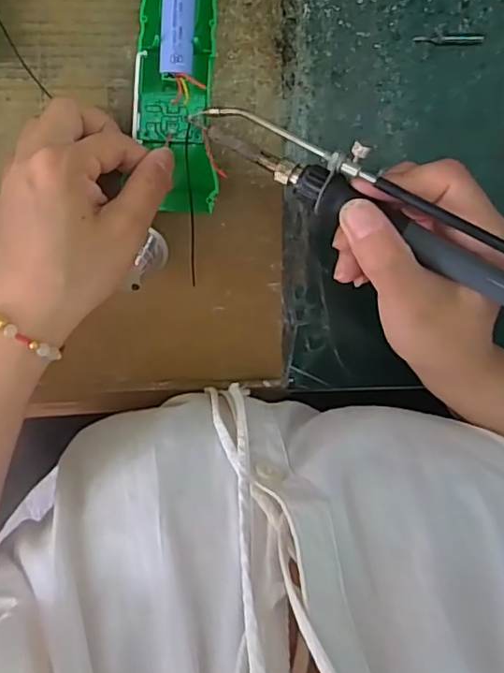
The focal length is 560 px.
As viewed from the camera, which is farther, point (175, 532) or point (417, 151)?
point (417, 151)

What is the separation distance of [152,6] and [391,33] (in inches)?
5.57

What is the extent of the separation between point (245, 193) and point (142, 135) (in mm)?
71

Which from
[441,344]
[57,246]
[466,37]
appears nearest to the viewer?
[57,246]

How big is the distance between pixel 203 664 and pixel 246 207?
0.692ft

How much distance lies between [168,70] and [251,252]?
0.379 feet

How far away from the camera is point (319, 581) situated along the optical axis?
0.221 meters

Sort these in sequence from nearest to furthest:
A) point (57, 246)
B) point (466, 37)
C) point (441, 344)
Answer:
point (57, 246), point (441, 344), point (466, 37)

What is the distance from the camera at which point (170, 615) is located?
22.2cm

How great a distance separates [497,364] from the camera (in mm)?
301

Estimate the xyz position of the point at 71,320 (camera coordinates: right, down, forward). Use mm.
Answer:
(-81, -9, 249)

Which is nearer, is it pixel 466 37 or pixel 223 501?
pixel 223 501

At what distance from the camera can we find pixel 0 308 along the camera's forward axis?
0.241 m

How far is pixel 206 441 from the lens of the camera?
277 millimetres

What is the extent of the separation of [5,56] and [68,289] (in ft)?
0.504

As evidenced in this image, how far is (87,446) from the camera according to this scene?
12.11 inches

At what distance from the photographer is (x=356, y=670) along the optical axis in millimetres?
212

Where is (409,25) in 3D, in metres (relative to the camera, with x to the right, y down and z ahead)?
(0.093, -0.182, 0.307)

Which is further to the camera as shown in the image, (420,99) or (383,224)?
(420,99)

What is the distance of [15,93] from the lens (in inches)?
11.34

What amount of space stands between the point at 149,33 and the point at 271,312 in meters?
0.175

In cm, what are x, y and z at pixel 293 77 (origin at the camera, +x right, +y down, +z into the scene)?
(2.5, -15.2, 30.9)

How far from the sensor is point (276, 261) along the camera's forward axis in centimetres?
33.7
